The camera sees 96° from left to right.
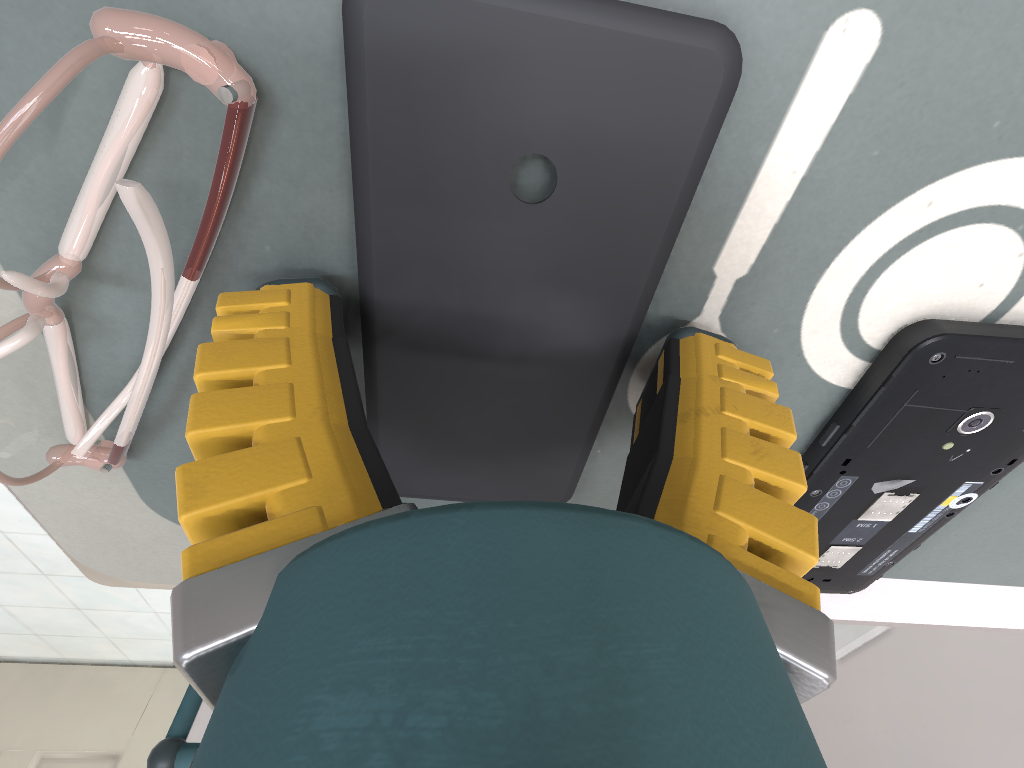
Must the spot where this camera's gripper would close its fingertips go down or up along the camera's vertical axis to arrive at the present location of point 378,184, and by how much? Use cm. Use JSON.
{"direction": "up", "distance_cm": 3.9}

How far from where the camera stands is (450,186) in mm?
98

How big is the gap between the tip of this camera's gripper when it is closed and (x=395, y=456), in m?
0.058

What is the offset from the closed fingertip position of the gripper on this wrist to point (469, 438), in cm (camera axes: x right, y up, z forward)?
(-1.2, -2.1, 3.1)

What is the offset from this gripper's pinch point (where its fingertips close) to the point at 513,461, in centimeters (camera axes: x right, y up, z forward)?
(0.3, -3.0, 3.9)

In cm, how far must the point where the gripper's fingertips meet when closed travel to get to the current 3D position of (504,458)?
4.7

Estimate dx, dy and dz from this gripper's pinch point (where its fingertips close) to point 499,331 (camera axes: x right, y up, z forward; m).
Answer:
(-0.001, 0.011, 0.004)

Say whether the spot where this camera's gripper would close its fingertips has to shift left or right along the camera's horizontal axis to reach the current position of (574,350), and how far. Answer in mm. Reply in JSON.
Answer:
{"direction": "right", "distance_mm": 19}

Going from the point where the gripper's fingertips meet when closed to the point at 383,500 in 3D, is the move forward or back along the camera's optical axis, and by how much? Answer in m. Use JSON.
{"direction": "back", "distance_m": 0.051}

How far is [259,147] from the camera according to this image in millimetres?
97

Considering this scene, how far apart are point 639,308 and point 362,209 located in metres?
0.071

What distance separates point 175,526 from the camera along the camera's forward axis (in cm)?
18.7

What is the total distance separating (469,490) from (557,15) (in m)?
0.136

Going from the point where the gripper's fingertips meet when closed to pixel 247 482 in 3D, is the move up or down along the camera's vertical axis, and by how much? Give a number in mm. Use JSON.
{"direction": "down", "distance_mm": 17}

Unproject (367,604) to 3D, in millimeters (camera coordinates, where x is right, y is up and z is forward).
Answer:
(-13, -19, 41)

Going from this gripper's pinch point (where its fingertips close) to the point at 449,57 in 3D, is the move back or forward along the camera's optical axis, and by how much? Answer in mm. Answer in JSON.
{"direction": "back", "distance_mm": 35}

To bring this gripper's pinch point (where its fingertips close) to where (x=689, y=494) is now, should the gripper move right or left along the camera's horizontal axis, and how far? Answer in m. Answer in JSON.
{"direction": "right", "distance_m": 0.031}

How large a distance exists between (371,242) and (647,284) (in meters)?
0.067

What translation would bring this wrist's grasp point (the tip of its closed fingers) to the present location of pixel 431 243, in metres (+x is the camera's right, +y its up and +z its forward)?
(-0.016, 0.029, -0.012)

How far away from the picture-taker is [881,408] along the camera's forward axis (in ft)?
0.456
